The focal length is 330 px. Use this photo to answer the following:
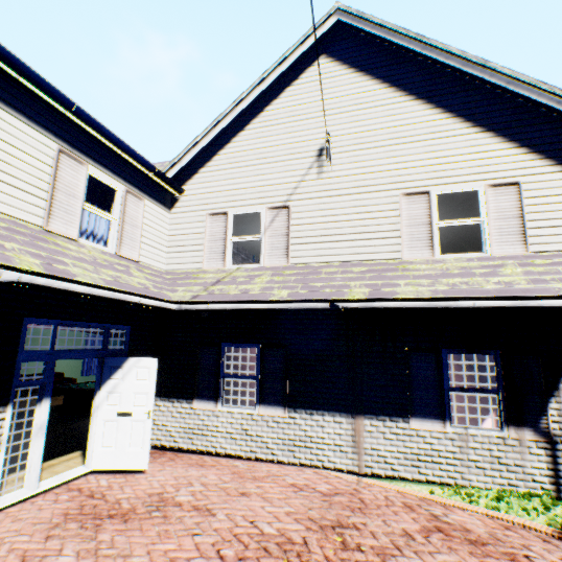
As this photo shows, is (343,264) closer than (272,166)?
Yes

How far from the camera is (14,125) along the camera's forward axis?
18.1 ft

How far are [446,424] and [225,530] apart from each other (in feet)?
15.0

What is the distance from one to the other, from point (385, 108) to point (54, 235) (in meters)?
7.89

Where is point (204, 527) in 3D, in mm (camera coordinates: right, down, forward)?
(-1104, 3528, 4796)

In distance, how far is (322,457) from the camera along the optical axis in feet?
23.7

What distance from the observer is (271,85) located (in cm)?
901

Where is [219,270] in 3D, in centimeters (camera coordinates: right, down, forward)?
(-160, -29, 871)

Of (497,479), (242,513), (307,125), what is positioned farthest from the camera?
(307,125)

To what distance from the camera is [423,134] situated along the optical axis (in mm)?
7903

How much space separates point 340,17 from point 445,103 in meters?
3.66

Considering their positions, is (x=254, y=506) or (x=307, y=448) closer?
(x=254, y=506)

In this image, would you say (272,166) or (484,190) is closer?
(484,190)

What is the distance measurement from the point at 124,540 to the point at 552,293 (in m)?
7.39

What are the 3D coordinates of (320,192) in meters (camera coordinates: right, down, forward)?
(0.98, -2.22, 8.39)

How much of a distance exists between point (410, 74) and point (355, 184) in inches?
121

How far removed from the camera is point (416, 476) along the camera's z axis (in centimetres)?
667

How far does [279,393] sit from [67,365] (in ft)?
48.4

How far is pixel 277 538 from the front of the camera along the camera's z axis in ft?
14.9

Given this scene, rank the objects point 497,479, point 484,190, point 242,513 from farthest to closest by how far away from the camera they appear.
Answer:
point 484,190, point 497,479, point 242,513

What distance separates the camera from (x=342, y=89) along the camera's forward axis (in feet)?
28.7

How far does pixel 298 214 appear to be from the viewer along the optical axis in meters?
8.45

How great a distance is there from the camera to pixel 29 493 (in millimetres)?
5561
